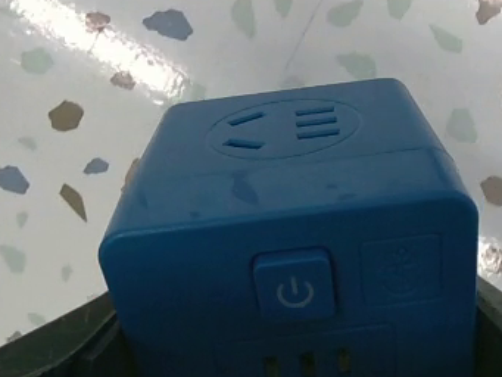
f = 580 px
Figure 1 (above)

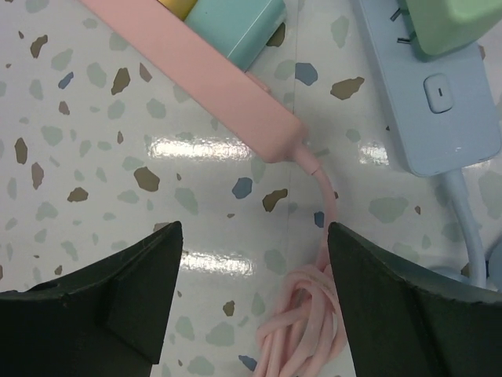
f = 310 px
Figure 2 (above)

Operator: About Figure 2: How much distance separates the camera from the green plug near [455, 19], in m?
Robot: 0.107 metres
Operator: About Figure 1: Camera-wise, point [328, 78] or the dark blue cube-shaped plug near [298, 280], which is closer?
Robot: the dark blue cube-shaped plug near [298, 280]
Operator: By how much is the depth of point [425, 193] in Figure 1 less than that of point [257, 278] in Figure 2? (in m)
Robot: 0.127 metres
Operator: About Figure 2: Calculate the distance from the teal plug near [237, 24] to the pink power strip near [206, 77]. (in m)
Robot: 0.042 metres
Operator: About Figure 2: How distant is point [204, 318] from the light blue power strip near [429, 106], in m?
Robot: 0.198 metres
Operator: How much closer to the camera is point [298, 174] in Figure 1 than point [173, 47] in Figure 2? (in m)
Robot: 0.063 metres
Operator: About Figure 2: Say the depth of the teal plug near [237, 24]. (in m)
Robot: 0.171 metres
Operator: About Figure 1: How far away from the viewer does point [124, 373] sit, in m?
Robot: 0.100 metres
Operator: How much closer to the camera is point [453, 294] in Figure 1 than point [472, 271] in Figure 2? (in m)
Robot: 0.073 metres
